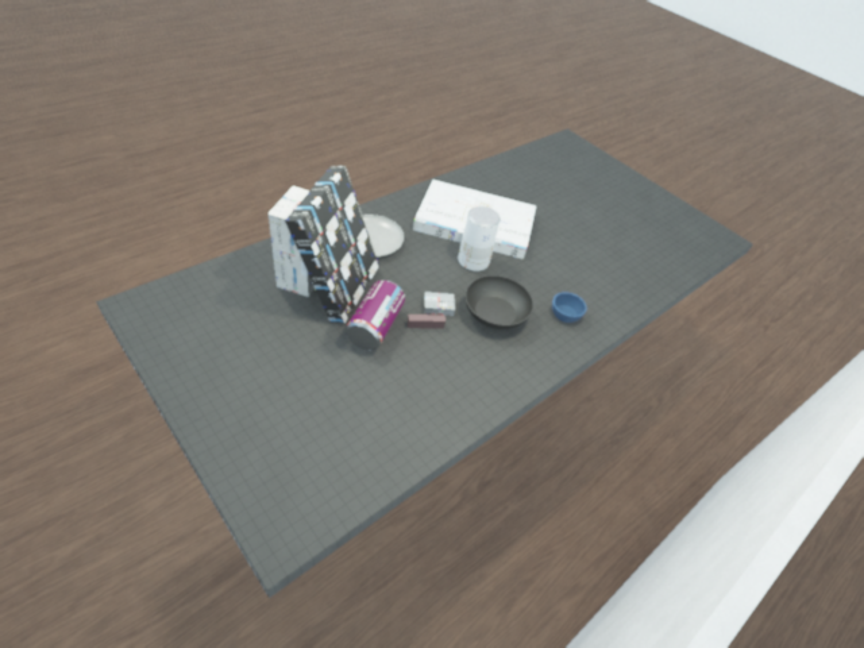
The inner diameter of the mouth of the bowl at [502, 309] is 12.7 cm.
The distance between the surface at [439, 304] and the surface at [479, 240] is 15.4 cm.
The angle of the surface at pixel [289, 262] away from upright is 0 degrees.
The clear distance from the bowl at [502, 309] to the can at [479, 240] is 5.3 cm.
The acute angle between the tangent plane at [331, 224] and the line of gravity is 20 degrees.
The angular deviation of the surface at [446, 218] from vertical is 90 degrees.
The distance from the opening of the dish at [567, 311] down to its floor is 2.5 cm.
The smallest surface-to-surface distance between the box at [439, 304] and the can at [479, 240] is 9.7 cm.
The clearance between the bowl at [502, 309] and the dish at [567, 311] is 4.7 cm.
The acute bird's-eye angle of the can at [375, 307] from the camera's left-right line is 70 degrees.
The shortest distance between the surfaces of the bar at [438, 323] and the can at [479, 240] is 16.1 cm.
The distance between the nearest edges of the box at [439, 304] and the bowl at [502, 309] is 2.2 cm.
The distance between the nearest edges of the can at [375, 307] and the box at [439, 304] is 4.0 cm.
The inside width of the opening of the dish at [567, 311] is 6.0 cm.
